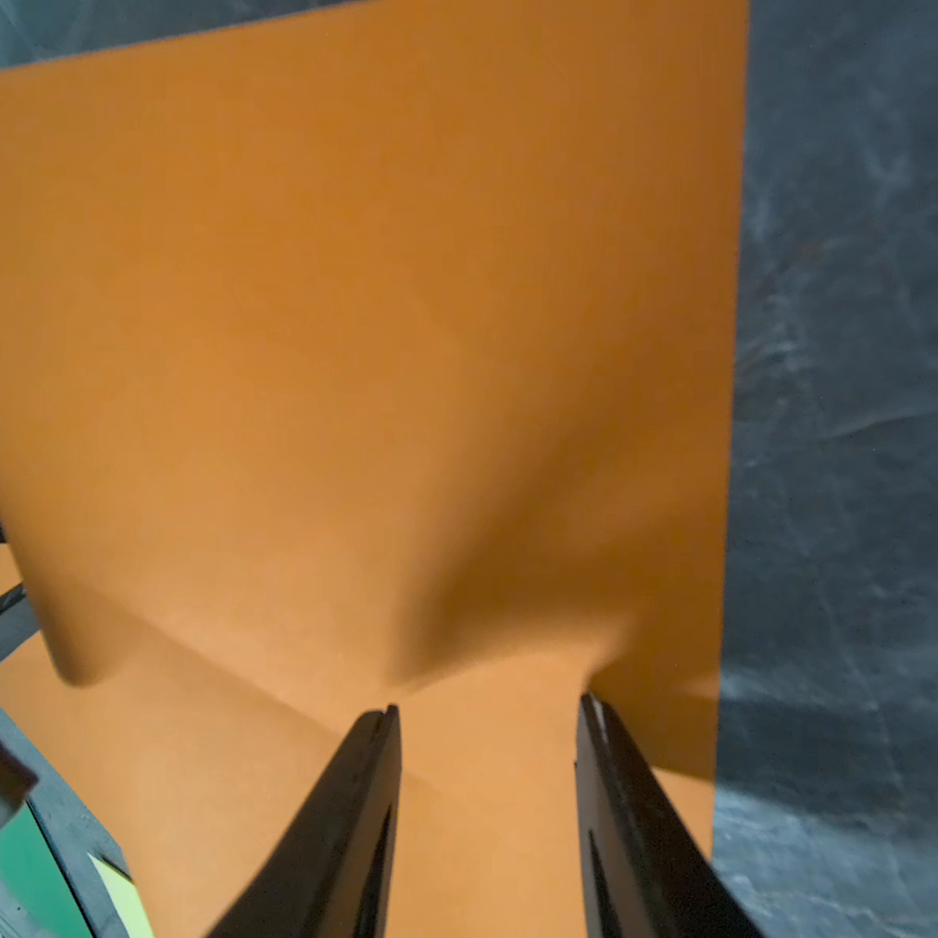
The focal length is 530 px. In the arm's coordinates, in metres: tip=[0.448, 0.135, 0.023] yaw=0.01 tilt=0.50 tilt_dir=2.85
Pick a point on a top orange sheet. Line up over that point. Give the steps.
Top orange sheet: pixel (322, 269)
Going straight down, the gripper lands at: (509, 711)
Offset right in the image: about -0.030 m
Offset up in the image: about 0.077 m
Image right, in the arm's axes = (cos(yaw), sin(yaw)) = (cos(0.01), sin(0.01)) = (1.000, 0.010)
Image up, in the arm's axes = (-sin(yaw), cos(yaw)) = (-0.010, 1.000)
Move = offset right * image right + offset up * image up = -0.030 * (1.000, 0.010) + 0.077 * (-0.010, 1.000) = (-0.031, 0.077) m
Target = tip + move = (0.448, 0.135) + (-0.031, 0.077) = (0.417, 0.212) m
Distance to move = sqrt((-0.031)^2 + 0.077^2) = 0.083 m
Lined up already (within 0.02 m)? 0.083 >= 0.02, so no
